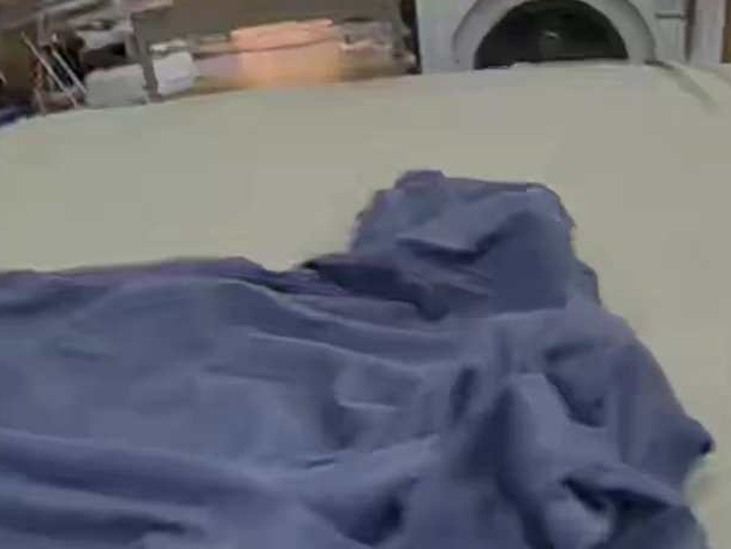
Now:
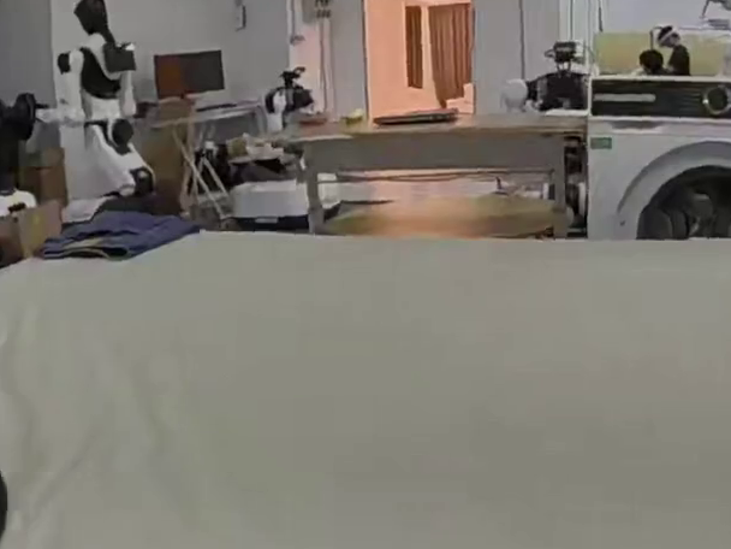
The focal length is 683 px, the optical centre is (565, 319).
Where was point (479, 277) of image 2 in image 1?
[266, 120]
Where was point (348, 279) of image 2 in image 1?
[135, 141]
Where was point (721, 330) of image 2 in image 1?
[509, 147]
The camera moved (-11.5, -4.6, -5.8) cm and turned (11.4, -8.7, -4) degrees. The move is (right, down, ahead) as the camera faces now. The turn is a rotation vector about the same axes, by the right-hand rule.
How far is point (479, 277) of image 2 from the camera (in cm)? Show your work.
Match in image 1: (266, 120)
Lens distortion: too large to triangulate
Estimated depth ≈ 89.7 cm
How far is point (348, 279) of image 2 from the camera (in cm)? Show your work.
Match in image 1: (135, 141)
Lens distortion: too large to triangulate
Estimated depth ≈ 89.6 cm
